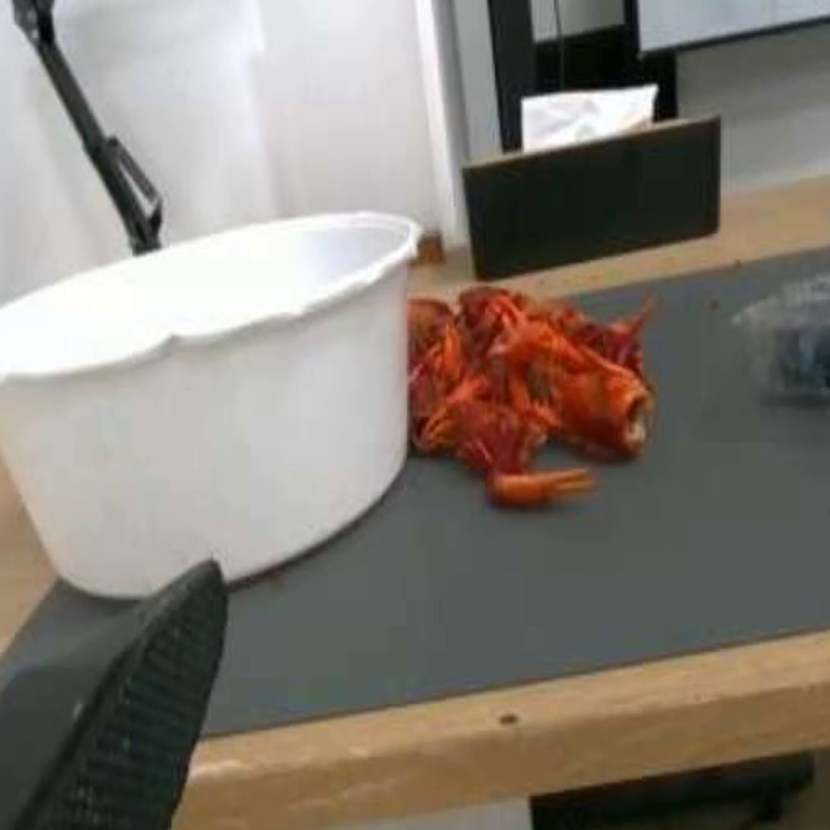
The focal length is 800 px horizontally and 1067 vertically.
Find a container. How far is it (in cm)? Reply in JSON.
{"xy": [193, 402], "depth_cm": 31.0}
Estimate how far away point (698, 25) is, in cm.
236.4
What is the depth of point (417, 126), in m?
0.802
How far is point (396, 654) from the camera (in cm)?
29.7
